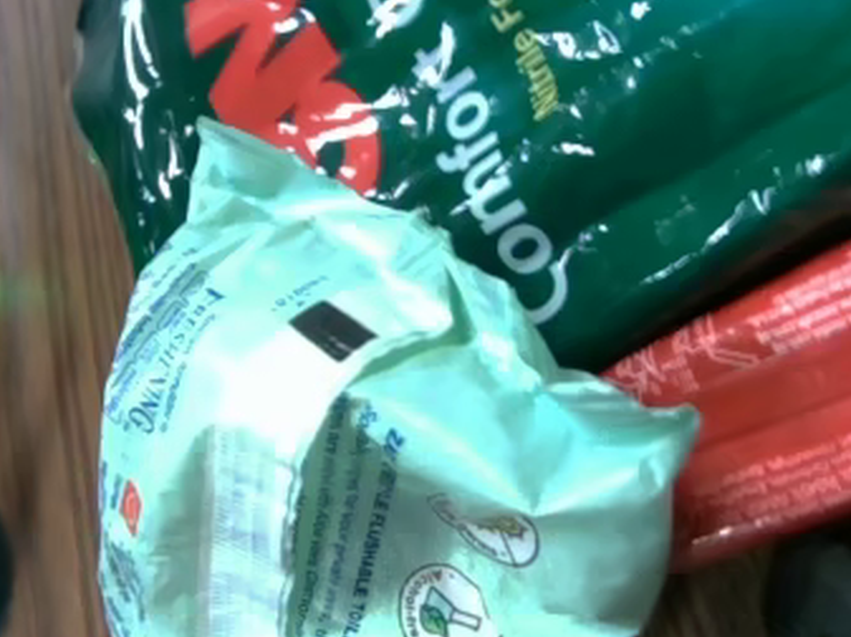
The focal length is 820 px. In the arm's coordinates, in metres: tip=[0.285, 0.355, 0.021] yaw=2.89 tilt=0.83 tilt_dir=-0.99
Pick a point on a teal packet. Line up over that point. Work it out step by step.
Teal packet: pixel (387, 489)
Spot straight below the gripper: (387, 558)
Error right in the image ≈ 0.010 m
Error up in the image ≈ 0.012 m
Image right, in the arm's axes = (cos(yaw), sin(yaw)) = (cos(2.89), sin(2.89)) = (-0.969, 0.249)
Image up, in the arm's axes = (-sin(yaw), cos(yaw)) = (-0.249, -0.969)
Move = error right · image right + error up · image up = 0.010 · (-0.969, 0.249) + 0.012 · (-0.249, -0.969) = (-0.013, -0.009) m
Target = tip + move = (0.285, 0.355) + (-0.013, -0.009) = (0.272, 0.346) m
Length of the move = √((-0.013)² + (-0.009)²) = 0.016 m
Lined up already (within 0.02 m)? 0.016 < 0.02, so yes
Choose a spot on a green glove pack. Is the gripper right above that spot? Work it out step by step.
Green glove pack: pixel (624, 29)
Spot straight below the gripper: (387, 558)
Error right in the image ≈ 0.024 m
Error up in the image ≈ 0.062 m
Image right, in the arm's axes = (cos(yaw), sin(yaw)) = (cos(2.89), sin(2.89)) = (-0.969, 0.249)
Image up, in the arm's axes = (-sin(yaw), cos(yaw)) = (-0.249, -0.969)
Move = error right · image right + error up · image up = 0.024 · (-0.969, 0.249) + 0.062 · (-0.249, -0.969) = (-0.039, -0.054) m
Target = tip + move = (0.285, 0.355) + (-0.039, -0.054) = (0.246, 0.301) m
Length of the move = √((-0.039)² + (-0.054)²) = 0.067 m
Lined up (within 0.02 m)? 0.067 ≥ 0.02, so no
